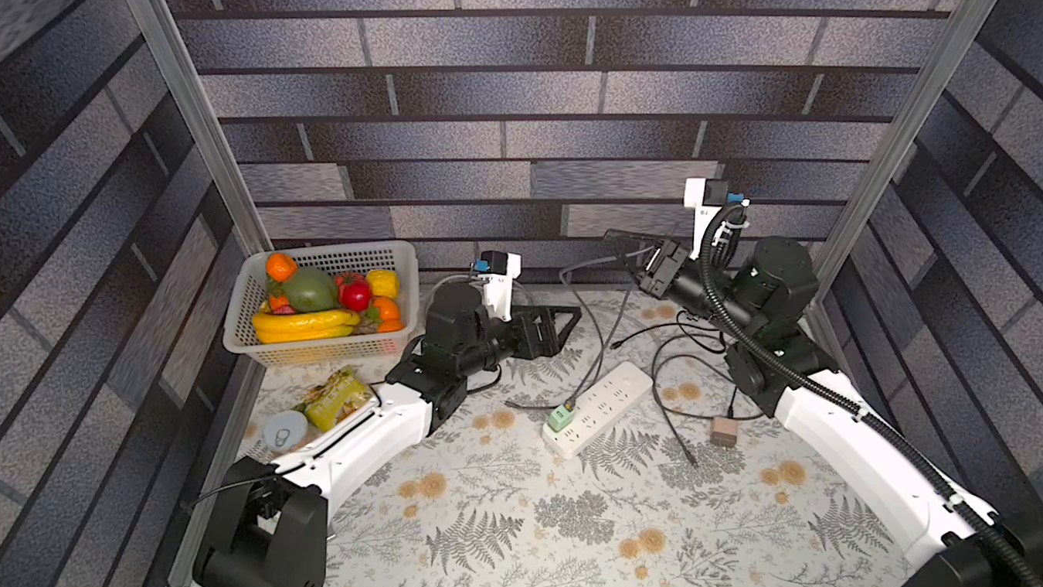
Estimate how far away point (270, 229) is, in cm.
115.2
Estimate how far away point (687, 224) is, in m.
1.159
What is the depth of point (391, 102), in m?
0.955
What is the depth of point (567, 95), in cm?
95.4
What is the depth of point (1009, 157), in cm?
77.3
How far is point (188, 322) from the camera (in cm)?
94.3
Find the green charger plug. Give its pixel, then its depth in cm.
(558, 418), 94.1 cm
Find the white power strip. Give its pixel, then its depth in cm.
(629, 381), 105.5 cm
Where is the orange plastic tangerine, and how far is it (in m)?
(280, 267), 1.109 m
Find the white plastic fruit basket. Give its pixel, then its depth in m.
(297, 304), 1.076 m
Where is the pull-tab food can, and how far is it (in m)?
(284, 431), 0.940 m
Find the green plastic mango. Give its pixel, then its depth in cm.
(309, 288), 109.7 cm
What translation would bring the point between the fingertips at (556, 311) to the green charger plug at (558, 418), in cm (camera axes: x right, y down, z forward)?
1.2, 17.4, 12.3
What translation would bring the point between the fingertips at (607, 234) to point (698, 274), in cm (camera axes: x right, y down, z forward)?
9.2, 5.4, -5.6
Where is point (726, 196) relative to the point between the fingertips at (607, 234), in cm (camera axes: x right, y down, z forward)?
12.1, -3.0, -5.9
